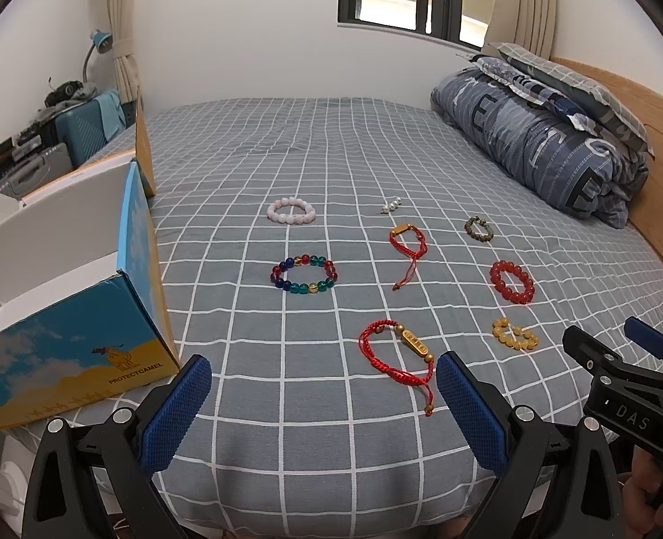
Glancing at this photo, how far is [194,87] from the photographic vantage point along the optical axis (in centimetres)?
98.8

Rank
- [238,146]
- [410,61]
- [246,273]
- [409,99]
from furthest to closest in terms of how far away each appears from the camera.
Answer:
[409,99] → [410,61] → [238,146] → [246,273]

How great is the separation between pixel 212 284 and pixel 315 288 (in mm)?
111

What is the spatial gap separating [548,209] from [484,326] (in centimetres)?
54.0

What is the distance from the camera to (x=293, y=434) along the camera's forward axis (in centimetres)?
16.8

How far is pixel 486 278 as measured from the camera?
322 millimetres

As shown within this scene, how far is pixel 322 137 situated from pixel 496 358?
75.7cm

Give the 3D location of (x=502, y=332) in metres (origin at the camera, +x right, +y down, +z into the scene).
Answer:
(0.186, 0.065, 0.256)

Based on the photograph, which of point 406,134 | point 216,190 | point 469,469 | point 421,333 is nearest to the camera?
point 469,469

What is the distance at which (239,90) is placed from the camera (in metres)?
1.033

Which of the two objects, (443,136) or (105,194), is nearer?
(105,194)

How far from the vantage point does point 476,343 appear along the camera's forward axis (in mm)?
242

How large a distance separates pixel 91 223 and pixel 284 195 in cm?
30.9

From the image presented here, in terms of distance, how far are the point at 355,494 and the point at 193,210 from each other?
42.3 cm

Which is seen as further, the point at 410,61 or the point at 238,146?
the point at 410,61

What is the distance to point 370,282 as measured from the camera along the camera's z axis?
295mm

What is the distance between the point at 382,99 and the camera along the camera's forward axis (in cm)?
110.2

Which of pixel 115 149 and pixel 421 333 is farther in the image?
pixel 115 149

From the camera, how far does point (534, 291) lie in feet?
0.998

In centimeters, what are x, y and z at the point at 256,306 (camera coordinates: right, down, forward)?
(-7.3, 3.5, 26.3)

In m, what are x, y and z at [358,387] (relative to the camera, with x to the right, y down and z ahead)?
(0.021, 0.090, 0.199)

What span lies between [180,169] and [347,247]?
0.497 meters

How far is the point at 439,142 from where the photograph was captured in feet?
2.843
